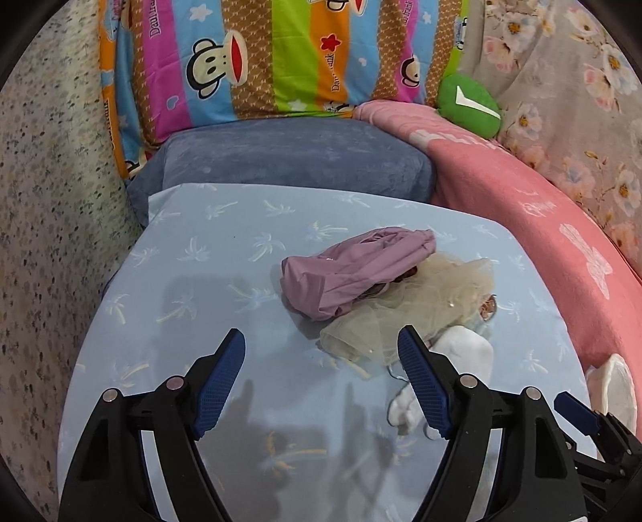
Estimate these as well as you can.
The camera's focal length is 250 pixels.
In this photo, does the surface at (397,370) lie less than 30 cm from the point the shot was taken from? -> Yes
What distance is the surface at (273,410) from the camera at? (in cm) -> Close to 17.2 cm.
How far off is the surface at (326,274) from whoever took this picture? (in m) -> 0.185 m from the camera.
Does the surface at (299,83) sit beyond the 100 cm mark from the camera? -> No
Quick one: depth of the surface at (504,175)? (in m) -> About 0.519 m.
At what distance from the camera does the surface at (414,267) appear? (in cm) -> Close to 21.8 cm.
